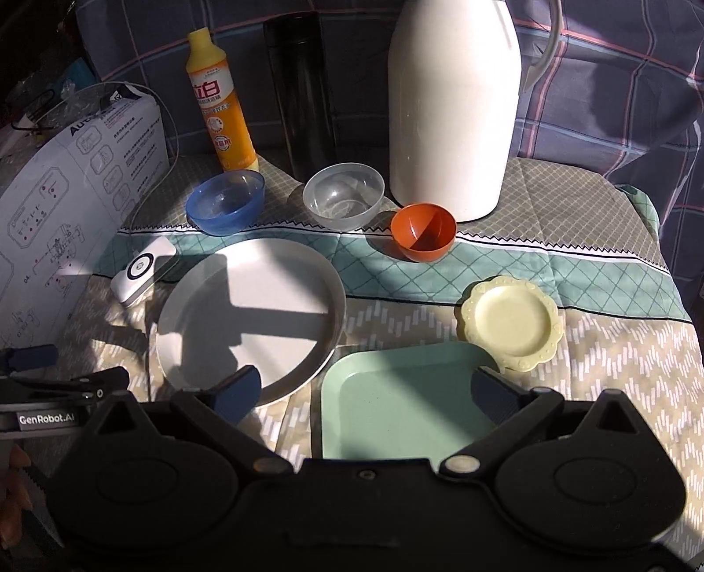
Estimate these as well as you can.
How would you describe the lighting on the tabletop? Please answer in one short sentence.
Strong, bright light falls across the tabletop and casts distinct dark shadows.
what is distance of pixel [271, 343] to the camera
~284 mm.
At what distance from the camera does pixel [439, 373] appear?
~257 mm.
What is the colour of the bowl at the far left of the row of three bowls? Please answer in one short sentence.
The bowl at the far left of the row is blue.
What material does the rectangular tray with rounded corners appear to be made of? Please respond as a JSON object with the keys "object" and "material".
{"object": "tray", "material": "plastic"}
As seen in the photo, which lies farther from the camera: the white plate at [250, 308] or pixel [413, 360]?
The white plate at [250, 308].
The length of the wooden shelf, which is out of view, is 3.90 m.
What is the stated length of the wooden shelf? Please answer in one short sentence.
The stated length of the wooden shelf is 3.90 m.
